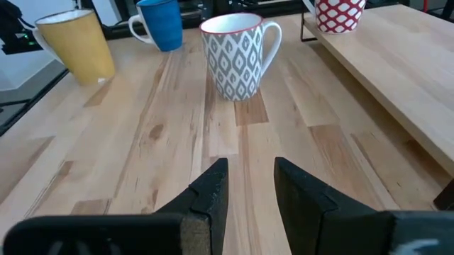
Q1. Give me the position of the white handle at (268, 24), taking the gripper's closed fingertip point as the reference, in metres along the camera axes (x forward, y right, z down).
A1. (0.205, 0.040, -0.161)

